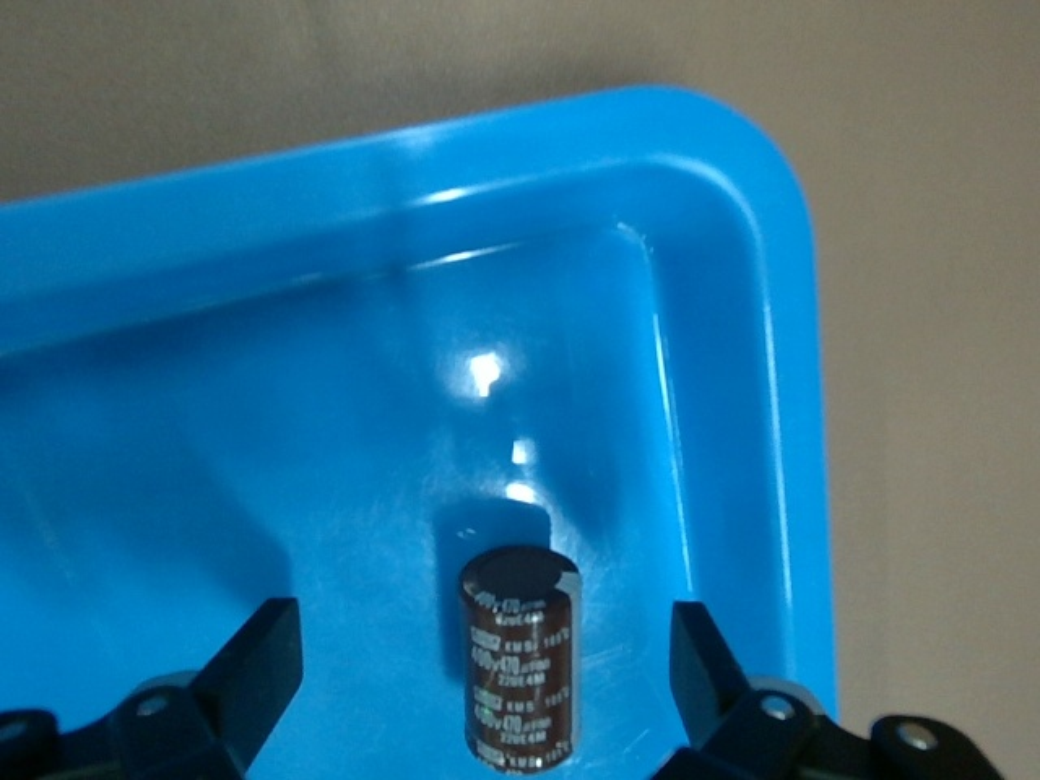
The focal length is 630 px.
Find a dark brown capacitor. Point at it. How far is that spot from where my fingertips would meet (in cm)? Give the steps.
Where the fingertips would meet: pixel (485, 635), depth ≈ 16.4 cm
Dark brown capacitor: pixel (524, 667), depth ≈ 14.1 cm
Ahead = object depth − fingertip depth = 14.1 − 16.4 = -2.3 cm
Right of the fingertips ≈ 1.0 cm
Down from the fingertips ≈ -0.2 cm
Distance = √(ahead² + right² + down²) = √((-2.3)² + 1.0² + (-0.2)²) = 2.5 cm
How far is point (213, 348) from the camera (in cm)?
13.6
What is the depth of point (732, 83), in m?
0.149
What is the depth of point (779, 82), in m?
0.152
